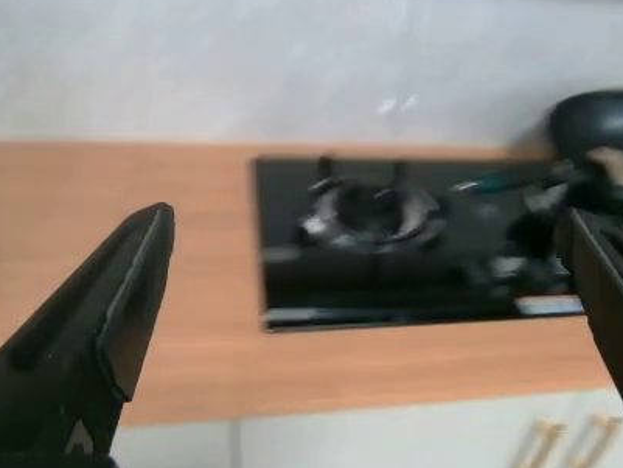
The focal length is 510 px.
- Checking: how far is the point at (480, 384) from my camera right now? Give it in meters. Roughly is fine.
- ~0.53 meters
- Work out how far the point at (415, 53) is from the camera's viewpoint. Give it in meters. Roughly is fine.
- ~0.95 meters
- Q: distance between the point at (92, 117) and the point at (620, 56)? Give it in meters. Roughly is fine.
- ~1.02 meters
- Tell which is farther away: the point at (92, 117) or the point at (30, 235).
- the point at (92, 117)
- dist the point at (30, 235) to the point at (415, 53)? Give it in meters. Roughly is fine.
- ~0.71 meters
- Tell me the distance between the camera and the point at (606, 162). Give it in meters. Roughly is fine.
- ~0.75 meters
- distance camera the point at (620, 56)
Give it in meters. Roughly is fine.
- ~0.98 meters
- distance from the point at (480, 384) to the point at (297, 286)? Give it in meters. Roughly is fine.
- ~0.24 meters
